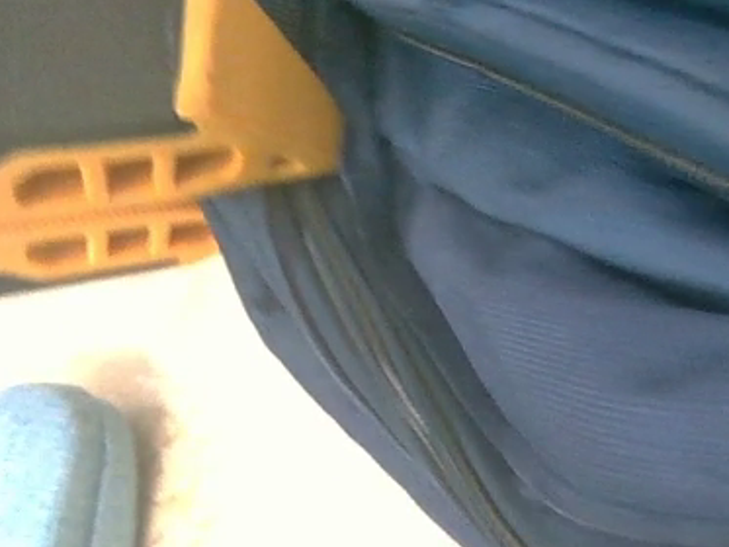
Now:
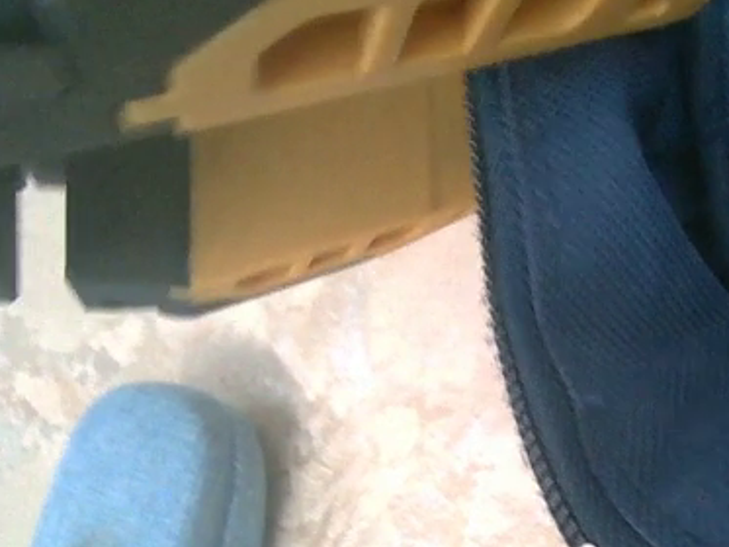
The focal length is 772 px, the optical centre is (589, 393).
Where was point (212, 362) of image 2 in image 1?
[86, 369]
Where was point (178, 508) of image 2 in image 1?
[51, 480]
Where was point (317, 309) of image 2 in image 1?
[179, 309]
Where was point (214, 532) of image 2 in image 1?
[86, 501]
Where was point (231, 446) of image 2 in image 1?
[101, 426]
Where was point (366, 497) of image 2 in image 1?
[225, 458]
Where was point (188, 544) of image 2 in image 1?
[61, 511]
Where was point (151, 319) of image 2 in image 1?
[34, 346]
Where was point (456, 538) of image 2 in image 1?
[299, 474]
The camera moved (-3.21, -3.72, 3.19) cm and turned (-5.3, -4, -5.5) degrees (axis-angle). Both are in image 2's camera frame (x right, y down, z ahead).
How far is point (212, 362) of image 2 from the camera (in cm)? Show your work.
In image 1: (86, 369)
Lens distortion: small
With the camera's turn undone = (86, 369) rotated by (5.3, 4, 5.5) degrees = (163, 255)
Parallax in y = 255 − 362 = -107 px
Pixels from centre = 255 − 393 = -138 px
Depth = (focal length × move down − pixels from centre × move ahead) ÷ parallax = (772 × (-3.72) − (-138) × 3.19) ÷ (-107) = (-2871.84 − (-440.22)) ÷ (-107) = -2431.62 ÷ (-107) = 22.7 cm
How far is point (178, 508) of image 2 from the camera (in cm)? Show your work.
In image 1: (51, 480)
Lens distortion: small
With the camera's turn undone = (51, 480) rotated by (5.3, 4, 5.5) degrees = (127, 359)
Parallax in y = 359 − 508 = -149 px
Pixels from centre = 359 − 393 = -34 px
Depth = (focal length × move down − pixels from centre × move ahead) ÷ parallax = (772 × (-3.72) − (-34) × 3.19) ÷ (-149) = (-2871.84 − (-108.46)) ÷ (-149) = -2763.38 ÷ (-149) = 18.5 cm
